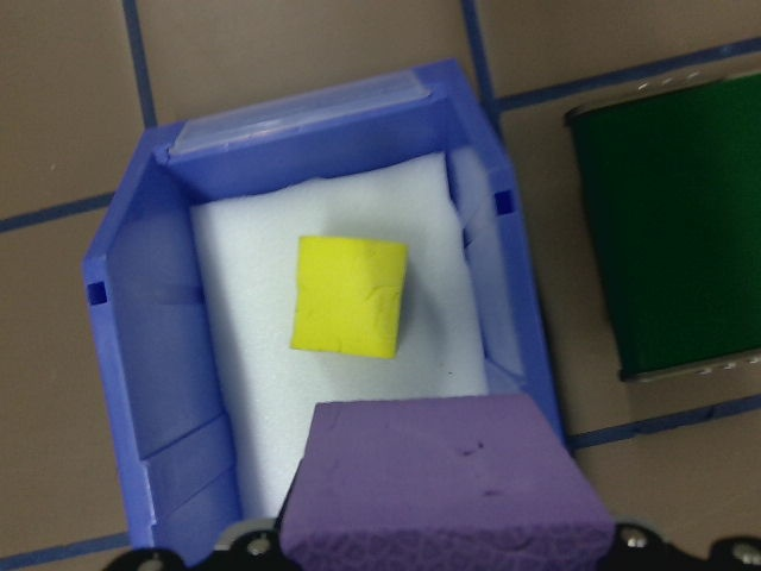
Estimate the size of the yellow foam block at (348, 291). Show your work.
Physical span ≈ 6.3 cm
Edges: (343, 352), (354, 238)
Span in the image = √((354 - 343)² + (352 - 238)²) = 115 px
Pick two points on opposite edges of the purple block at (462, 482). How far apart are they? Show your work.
Physical span ≈ 6.7 cm
Edges: (295, 482), (587, 482)
Span in the image = 587 - 295 = 292 px
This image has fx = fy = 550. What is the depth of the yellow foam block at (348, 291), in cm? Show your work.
Distance from the camera = focal length × physical span / span in the image = 550 × 6.3 / 115 = 30.1 cm
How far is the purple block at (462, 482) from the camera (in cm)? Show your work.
Distance from the camera = focal length × physical span / span in the image = 550 × 6.7 / 292 = 12.6 cm
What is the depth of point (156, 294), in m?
0.304
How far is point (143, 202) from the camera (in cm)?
30.4
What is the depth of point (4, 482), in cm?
39.7
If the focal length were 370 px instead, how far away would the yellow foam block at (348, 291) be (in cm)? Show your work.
Distance from the camera = focal length × physical span / span in the image = 370 × 6.3 / 115 = 20.3 cm
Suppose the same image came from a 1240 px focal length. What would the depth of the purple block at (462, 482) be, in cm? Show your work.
Distance from the camera = focal length × physical span / span in the image = 1240 × 6.7 / 292 = 28.5 cm
